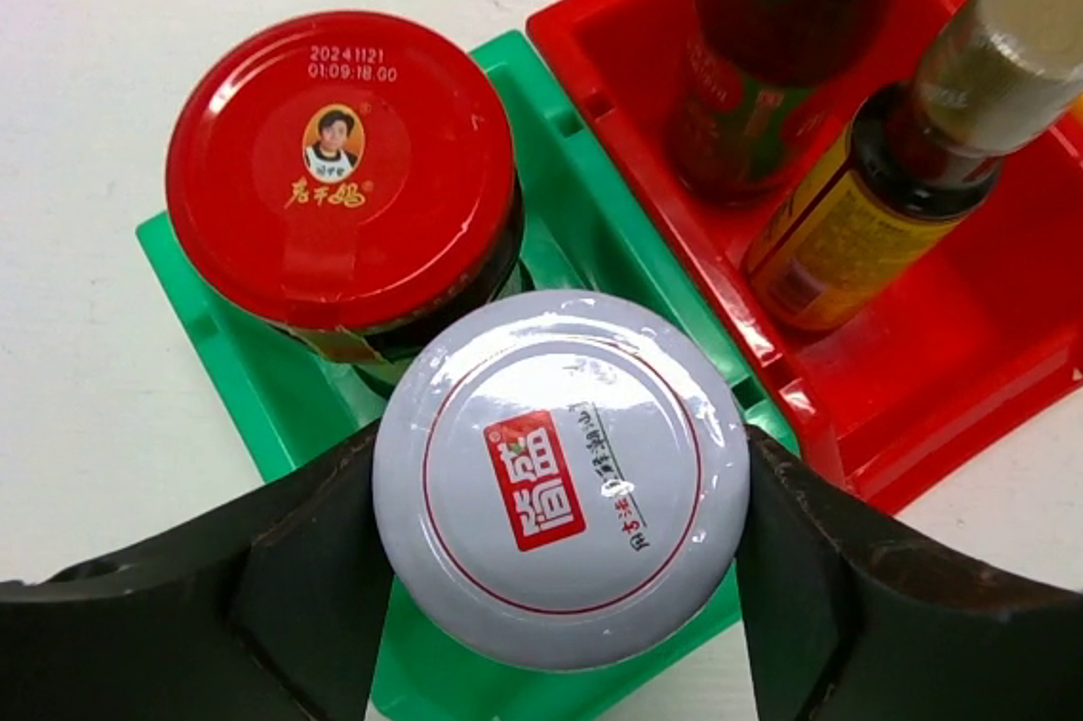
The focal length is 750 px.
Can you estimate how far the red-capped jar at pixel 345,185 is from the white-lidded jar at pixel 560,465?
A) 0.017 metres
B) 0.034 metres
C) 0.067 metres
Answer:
C
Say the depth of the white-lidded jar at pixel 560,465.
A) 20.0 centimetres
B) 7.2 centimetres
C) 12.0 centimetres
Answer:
C
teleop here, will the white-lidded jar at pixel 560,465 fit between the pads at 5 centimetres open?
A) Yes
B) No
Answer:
B
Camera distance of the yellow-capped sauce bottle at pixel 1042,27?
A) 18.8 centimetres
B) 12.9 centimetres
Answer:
B
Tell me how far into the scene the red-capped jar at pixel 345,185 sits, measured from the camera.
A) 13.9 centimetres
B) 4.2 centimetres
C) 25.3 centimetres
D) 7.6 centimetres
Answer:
A
